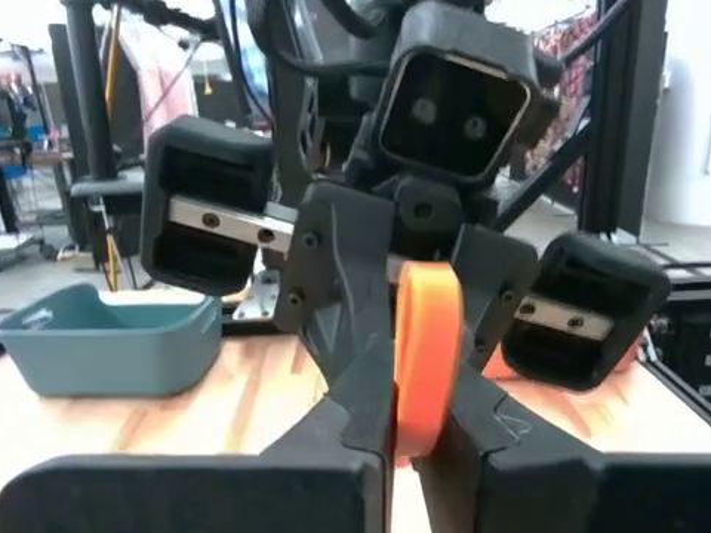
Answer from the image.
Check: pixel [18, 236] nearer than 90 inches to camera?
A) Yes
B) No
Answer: B)
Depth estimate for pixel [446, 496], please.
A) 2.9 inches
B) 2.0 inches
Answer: A)
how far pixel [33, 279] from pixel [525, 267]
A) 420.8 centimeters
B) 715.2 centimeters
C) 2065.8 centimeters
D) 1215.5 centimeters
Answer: A)
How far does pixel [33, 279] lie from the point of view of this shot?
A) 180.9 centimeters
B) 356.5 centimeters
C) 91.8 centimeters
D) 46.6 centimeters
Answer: B)
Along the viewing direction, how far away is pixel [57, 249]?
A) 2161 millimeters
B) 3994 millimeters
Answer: B)
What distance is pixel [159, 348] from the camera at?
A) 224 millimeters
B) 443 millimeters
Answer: B)
